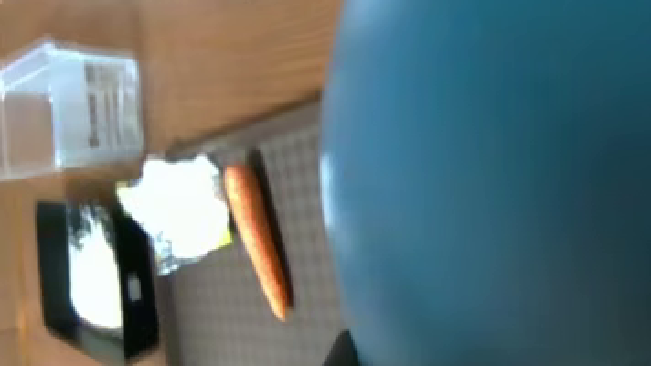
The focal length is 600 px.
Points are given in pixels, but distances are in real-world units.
* **distance pixel (242, 19) to pixel (277, 59):** 0.06 meters
* **true distance pixel (260, 160) to pixel (59, 107):** 0.25 meters
* **depth at pixel (242, 19):** 0.53 meters
* **3D dist pixel (214, 141) to pixel (64, 328):** 0.47 meters
